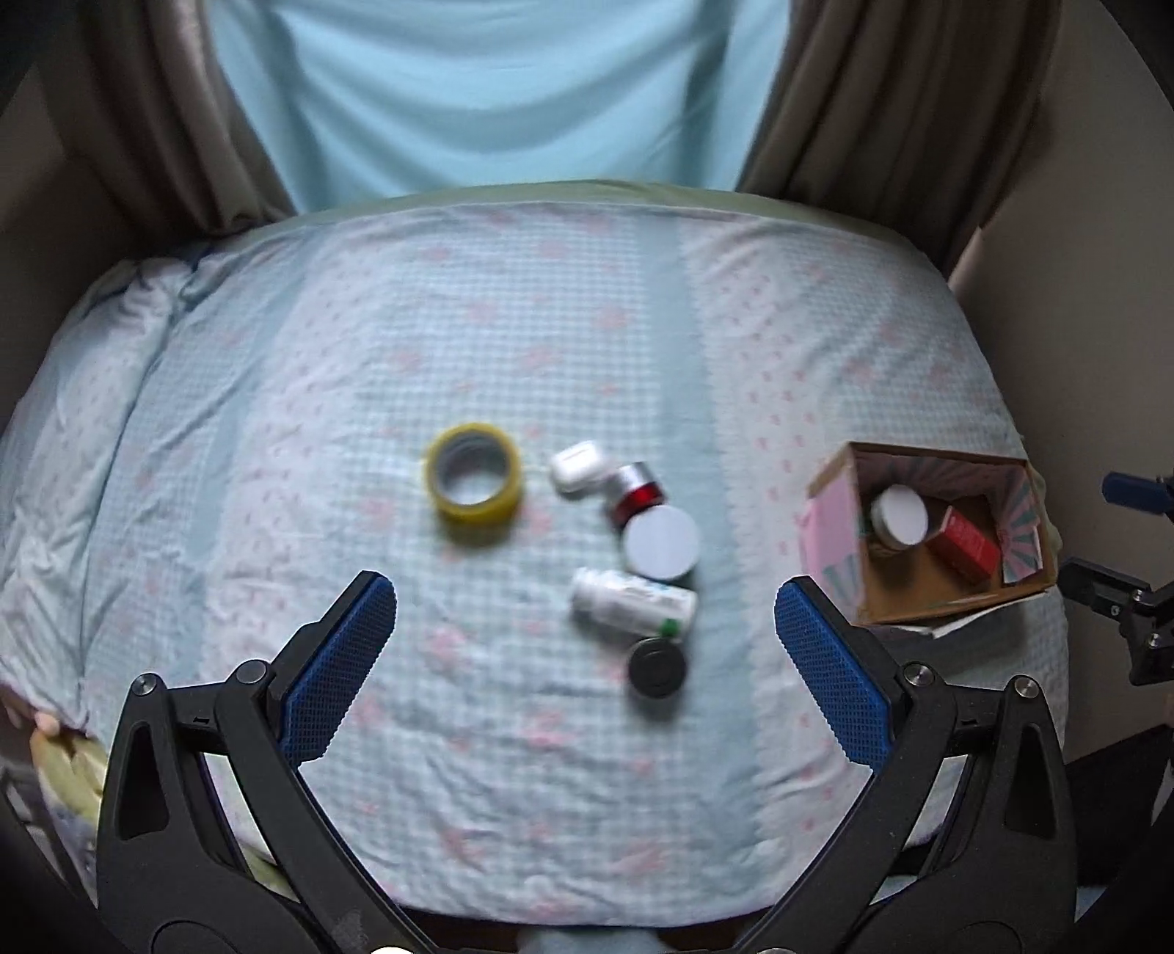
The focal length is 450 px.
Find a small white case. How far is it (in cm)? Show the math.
Position in the image: (577, 467)
Endpoints: (553, 481), (607, 456)
Span in pixels = sqrt((607 - 553)**2 + (481 - 456)**2) = 60 px
Real span ~ 6.3 cm
Depth = focal length * real span / span in pixels = 450 * 6.3 / 60 = 47.2 cm
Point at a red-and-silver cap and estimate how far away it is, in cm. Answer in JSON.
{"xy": [636, 495], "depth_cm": 42.9}
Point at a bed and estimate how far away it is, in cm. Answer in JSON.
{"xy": [366, 309], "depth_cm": 60.4}
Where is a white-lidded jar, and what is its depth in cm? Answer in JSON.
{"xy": [900, 514], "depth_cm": 39.3}
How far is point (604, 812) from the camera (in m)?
0.312
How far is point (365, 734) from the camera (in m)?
0.337
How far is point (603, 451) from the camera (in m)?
0.503
